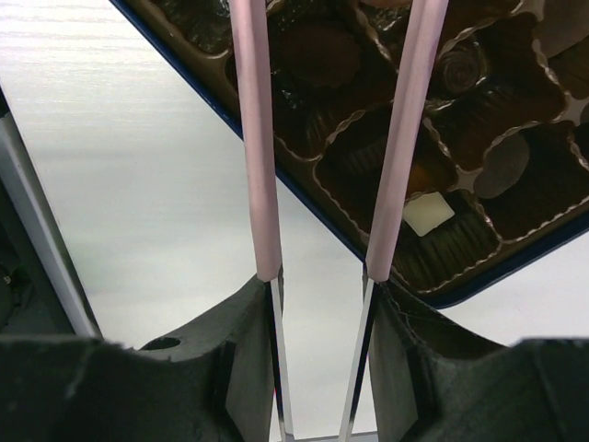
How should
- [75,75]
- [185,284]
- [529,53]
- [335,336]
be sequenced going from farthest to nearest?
[335,336] → [185,284] → [75,75] → [529,53]

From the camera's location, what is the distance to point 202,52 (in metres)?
0.112

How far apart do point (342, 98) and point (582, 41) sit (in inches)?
3.64

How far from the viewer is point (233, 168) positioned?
0.620 ft

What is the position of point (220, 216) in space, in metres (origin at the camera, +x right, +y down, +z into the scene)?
(-0.037, -0.002, 0.203)

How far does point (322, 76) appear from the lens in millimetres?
143

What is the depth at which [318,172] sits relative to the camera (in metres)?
0.136

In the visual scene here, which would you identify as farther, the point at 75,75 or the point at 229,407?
the point at 75,75

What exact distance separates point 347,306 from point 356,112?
0.474ft

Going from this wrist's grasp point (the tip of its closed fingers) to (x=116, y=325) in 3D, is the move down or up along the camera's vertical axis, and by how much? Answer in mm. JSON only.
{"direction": "down", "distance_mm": 44}

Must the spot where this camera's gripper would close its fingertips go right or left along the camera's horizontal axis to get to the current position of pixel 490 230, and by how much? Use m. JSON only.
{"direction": "right", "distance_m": 0.075}

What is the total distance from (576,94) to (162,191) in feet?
0.571

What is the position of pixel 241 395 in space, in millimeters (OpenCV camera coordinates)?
(-10, 32, 75)

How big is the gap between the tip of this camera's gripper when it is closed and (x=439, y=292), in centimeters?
6.0

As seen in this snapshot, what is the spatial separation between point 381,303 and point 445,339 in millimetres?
29

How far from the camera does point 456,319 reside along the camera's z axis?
26.4cm

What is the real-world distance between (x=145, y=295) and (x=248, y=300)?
0.148m

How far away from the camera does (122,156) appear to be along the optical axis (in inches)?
7.18

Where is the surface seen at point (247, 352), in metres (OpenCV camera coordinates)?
(-0.009, 0.026, 0.079)

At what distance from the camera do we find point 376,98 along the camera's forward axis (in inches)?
5.24

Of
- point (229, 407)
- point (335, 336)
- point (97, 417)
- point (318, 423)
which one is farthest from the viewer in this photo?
point (318, 423)

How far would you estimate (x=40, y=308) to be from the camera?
22.4 cm

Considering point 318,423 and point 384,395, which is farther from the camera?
point 318,423

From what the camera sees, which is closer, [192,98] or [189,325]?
[189,325]

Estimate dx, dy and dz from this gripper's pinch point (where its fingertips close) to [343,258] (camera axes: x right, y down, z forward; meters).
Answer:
(0.018, 0.004, 0.075)

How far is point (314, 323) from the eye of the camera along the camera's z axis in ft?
0.834

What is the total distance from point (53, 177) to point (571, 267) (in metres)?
0.298
